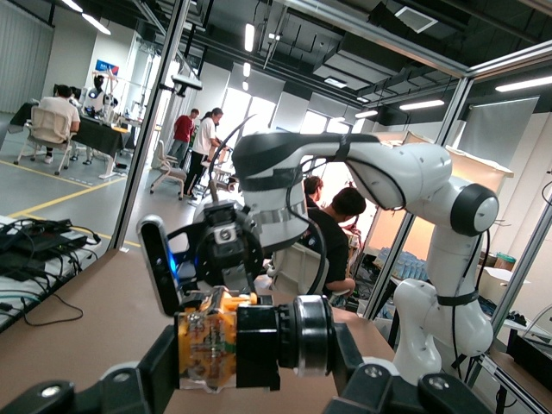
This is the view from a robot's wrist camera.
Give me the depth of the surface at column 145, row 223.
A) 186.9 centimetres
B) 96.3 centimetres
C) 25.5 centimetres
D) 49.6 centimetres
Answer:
C
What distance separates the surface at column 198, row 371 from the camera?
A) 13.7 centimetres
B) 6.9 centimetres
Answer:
A
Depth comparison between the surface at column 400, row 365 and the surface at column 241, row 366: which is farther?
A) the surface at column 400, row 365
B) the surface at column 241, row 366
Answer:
A
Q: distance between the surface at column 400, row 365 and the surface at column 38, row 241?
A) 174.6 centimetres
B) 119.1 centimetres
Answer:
B
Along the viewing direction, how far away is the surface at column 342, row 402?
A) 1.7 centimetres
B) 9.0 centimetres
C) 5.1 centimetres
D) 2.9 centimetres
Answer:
B
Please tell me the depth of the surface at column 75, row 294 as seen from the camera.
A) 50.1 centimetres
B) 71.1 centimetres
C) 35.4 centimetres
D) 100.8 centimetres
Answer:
D
